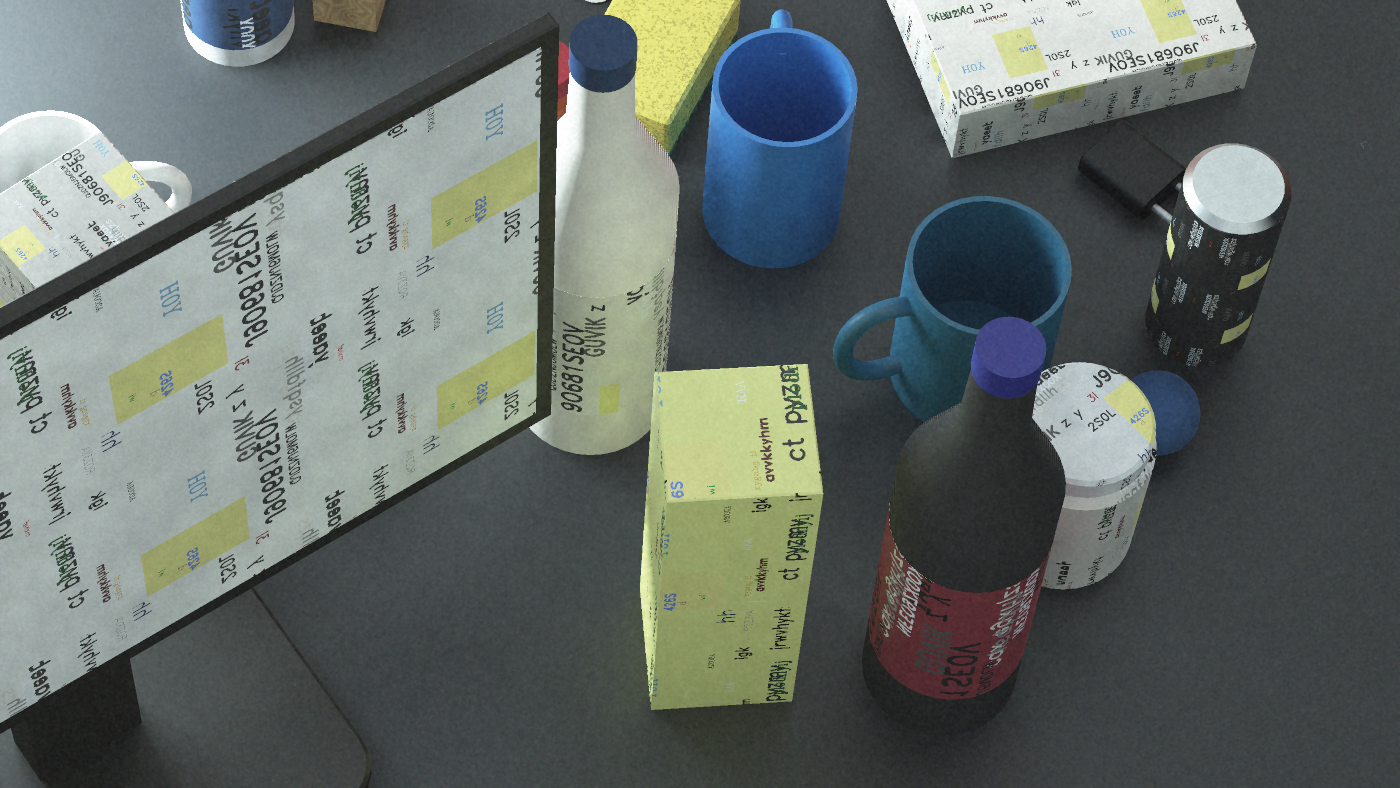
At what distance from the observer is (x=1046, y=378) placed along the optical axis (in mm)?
1809

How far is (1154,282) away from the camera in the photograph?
1.924m

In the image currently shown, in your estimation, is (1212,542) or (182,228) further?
(1212,542)

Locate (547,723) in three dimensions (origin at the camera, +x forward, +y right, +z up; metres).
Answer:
(1.824, -0.073, -0.159)

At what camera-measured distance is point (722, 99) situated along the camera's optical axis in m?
1.918

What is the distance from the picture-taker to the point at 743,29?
2.036 meters

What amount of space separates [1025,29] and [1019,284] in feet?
0.506

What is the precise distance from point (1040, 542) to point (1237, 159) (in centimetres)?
26.7

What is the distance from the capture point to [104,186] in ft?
5.662

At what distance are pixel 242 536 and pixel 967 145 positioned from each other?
1.623 ft

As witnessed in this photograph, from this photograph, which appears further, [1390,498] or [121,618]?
[1390,498]

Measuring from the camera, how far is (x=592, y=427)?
6.154 ft

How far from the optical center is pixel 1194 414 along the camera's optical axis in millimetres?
1889

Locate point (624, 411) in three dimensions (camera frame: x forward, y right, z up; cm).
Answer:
(187.0, -3.7, -0.9)

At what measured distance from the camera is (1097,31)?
1995mm

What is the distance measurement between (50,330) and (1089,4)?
72.9 cm

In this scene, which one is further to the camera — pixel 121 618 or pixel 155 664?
pixel 155 664
